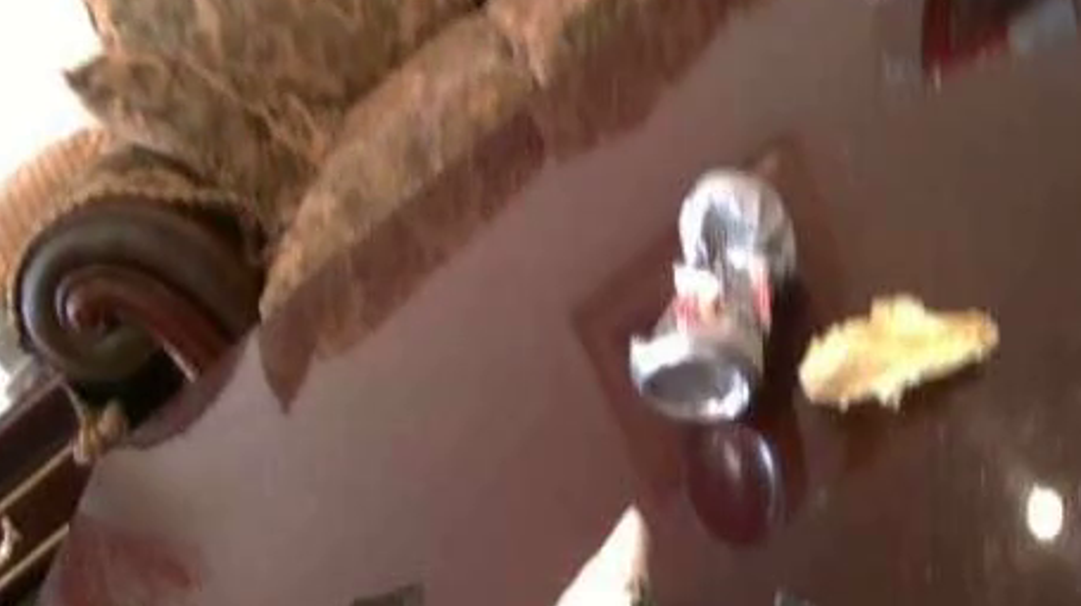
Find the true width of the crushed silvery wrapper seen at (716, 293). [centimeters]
4.6 centimeters.
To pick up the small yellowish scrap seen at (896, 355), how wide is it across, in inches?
1.5 inches.
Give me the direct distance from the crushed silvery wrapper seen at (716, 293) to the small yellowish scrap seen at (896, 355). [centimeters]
7.7 centimeters.
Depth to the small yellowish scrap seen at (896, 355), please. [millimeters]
304 millimeters.
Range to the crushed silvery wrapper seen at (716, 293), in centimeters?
34.3 centimeters.
